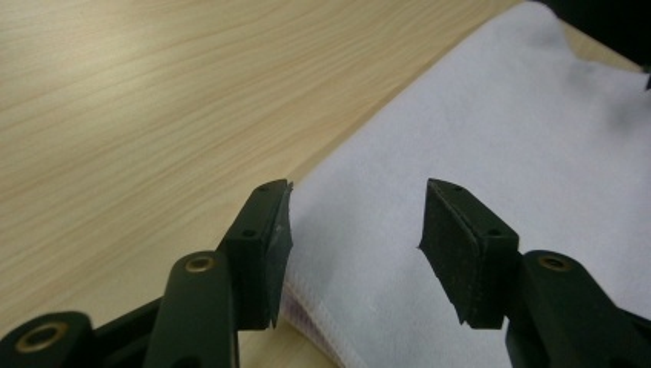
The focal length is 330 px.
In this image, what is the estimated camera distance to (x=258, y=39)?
0.774 ft

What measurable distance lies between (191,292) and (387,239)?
0.116 m

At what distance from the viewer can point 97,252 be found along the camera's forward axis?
0.136 meters

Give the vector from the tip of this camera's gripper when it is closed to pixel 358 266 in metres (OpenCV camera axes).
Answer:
(0.004, 0.030, 0.034)

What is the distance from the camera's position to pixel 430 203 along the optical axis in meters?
0.101

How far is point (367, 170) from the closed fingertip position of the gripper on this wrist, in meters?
0.068

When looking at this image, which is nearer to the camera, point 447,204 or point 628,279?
point 447,204

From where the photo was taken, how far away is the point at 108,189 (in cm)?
15.1

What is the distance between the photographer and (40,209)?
140 mm

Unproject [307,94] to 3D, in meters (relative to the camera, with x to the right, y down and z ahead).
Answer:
(-0.011, -0.058, 0.217)

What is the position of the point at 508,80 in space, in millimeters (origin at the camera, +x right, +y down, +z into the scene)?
(145, -81, 259)

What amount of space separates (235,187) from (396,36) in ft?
0.664

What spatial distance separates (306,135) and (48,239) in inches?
5.12

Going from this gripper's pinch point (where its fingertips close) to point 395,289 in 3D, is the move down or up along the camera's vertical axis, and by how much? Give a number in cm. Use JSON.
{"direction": "down", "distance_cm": 4.0}

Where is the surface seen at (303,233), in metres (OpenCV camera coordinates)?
(-0.009, 0.022, 0.144)

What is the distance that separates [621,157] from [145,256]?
322 mm

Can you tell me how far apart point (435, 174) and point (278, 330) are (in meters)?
0.121

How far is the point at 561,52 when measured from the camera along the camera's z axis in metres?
0.301

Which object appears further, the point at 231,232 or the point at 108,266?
the point at 108,266

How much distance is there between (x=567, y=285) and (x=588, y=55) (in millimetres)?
410

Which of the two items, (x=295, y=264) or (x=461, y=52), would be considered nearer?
(x=295, y=264)

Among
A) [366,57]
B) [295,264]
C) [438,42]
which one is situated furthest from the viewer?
[438,42]

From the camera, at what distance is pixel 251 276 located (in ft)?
0.241

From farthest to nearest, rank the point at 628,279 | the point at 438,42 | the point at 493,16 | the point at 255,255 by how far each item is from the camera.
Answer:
the point at 493,16, the point at 438,42, the point at 628,279, the point at 255,255

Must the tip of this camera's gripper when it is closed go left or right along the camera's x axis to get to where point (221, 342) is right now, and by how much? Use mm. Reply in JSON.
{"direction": "left", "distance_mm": 26}

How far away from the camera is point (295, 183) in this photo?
177 mm

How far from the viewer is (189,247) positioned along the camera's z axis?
14.6 centimetres
